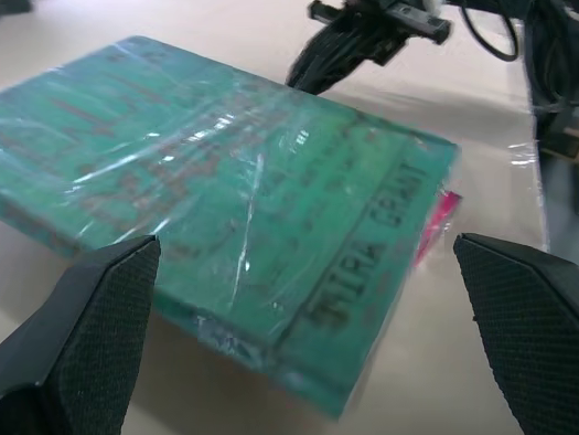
* **the point at x=517, y=236 observed depth:** 288 mm
* **lens-to-point at x=330, y=340 distance:** 151 mm
* **camera proximity the point at x=354, y=159 vs the point at x=495, y=372:** the point at x=495, y=372
* **depth order the point at x=116, y=374 vs the point at x=27, y=182 - farther:** the point at x=27, y=182
* **depth to the point at x=486, y=104:** 426 mm
* **the point at x=354, y=159 distance from the point at x=27, y=182:** 159 mm
* **measured distance the point at x=517, y=236 to the point at x=495, y=372:** 229 mm
